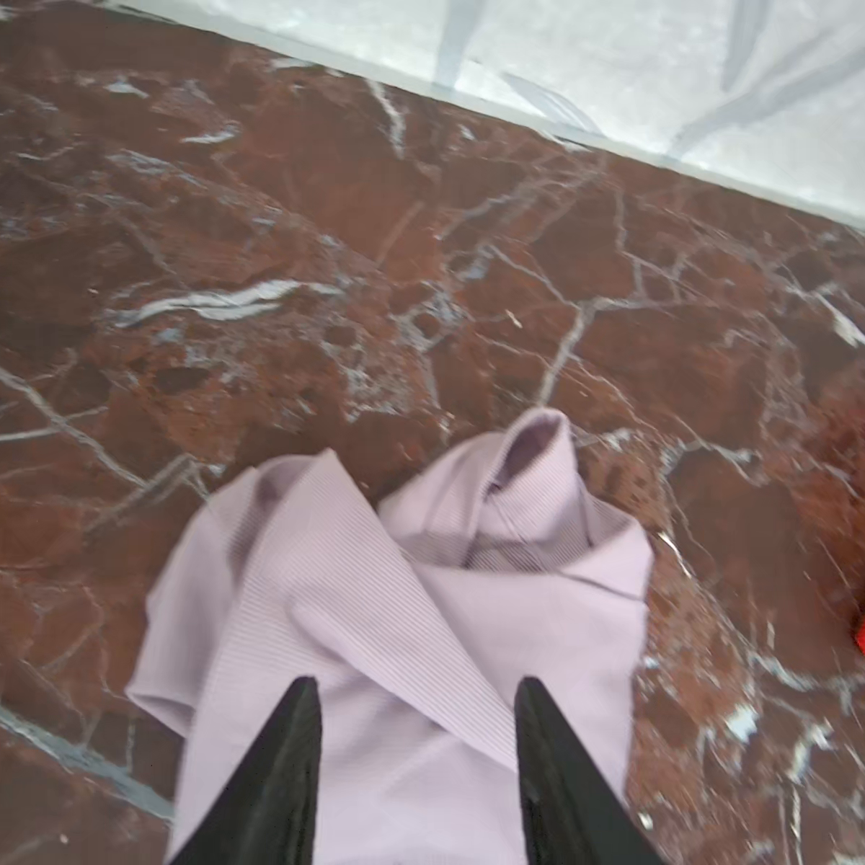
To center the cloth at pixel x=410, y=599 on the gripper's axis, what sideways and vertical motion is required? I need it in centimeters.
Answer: Left by 0.4 cm, down by 5.5 cm.
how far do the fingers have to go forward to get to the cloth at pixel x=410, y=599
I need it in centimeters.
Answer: 8.3 cm.
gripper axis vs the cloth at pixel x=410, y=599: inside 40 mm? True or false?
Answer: False.
